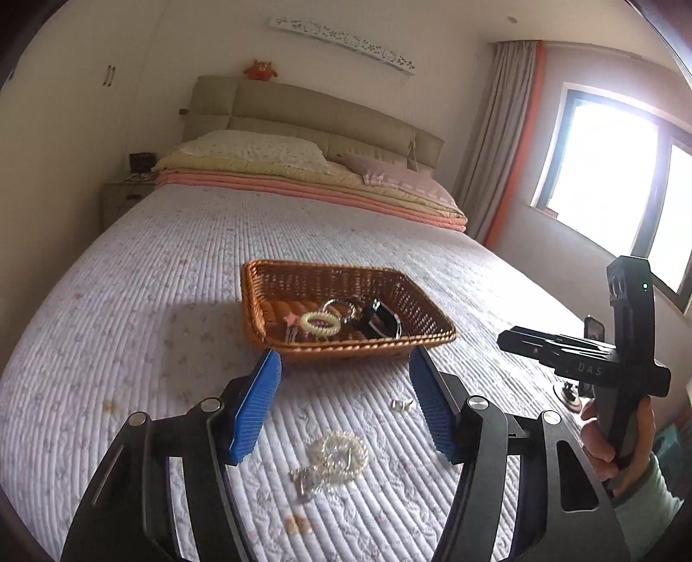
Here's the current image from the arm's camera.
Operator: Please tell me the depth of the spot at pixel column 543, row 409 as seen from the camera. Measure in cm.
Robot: 33.0 cm
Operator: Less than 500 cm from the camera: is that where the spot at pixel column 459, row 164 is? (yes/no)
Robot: yes
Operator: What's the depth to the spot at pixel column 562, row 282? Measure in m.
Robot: 1.393 m
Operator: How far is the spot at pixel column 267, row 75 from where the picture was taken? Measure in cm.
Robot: 128.9 cm
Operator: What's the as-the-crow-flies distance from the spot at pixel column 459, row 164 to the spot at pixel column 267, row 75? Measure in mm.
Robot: 1820 mm
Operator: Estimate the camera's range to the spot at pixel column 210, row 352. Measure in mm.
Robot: 283 mm
